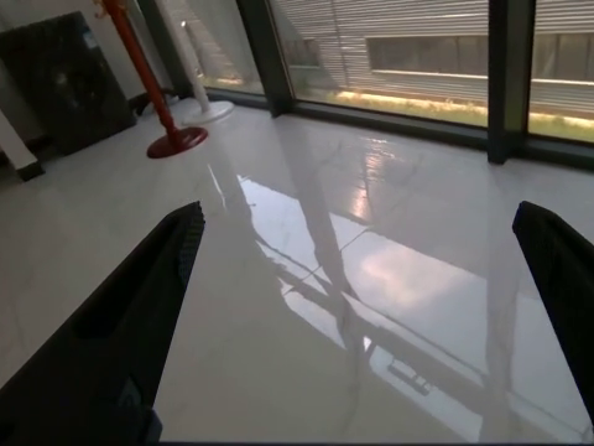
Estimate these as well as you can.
**Tell me the distance from the camera to the point at (x=55, y=247). Measure in centimetres.**
142.9

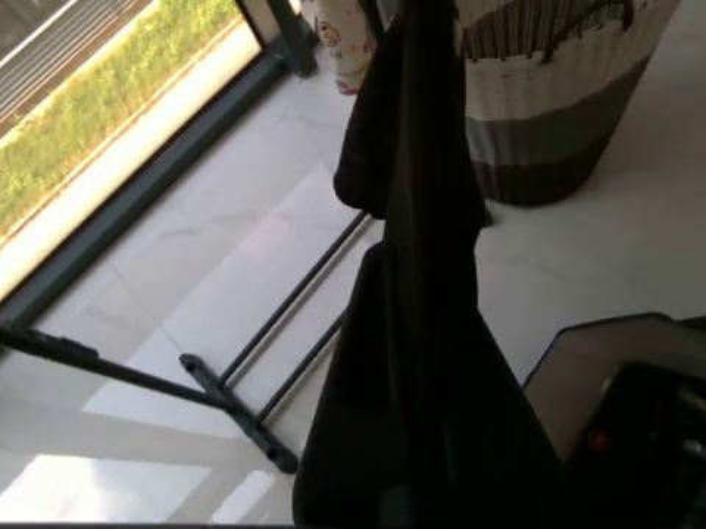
**Tell me the distance from the camera to the point at (x=105, y=102). Measure in centimetres.**
385.0

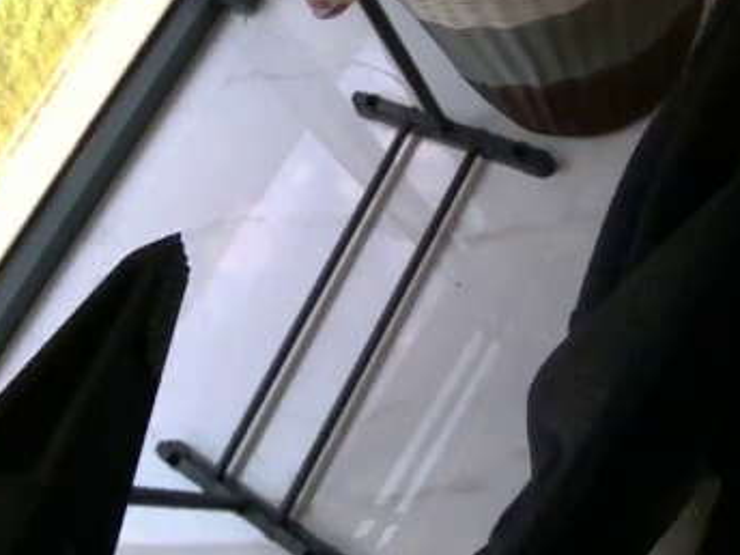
**Tell me the distance from the camera to the point at (x=269, y=315). Measure in centimetres.**
106.4

